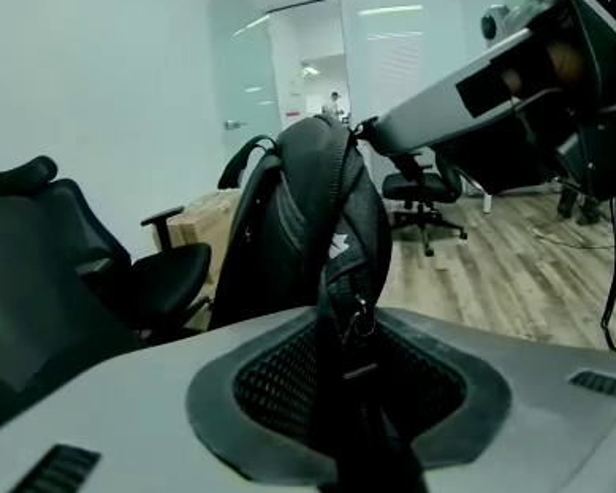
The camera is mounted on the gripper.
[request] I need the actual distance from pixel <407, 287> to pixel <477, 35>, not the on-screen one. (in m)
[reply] Somewhere around 2.77 metres.
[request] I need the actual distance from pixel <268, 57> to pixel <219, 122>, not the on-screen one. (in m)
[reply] Somewhere around 1.23 metres.
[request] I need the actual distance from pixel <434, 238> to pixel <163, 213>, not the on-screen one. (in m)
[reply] Somewhere around 1.86 metres.
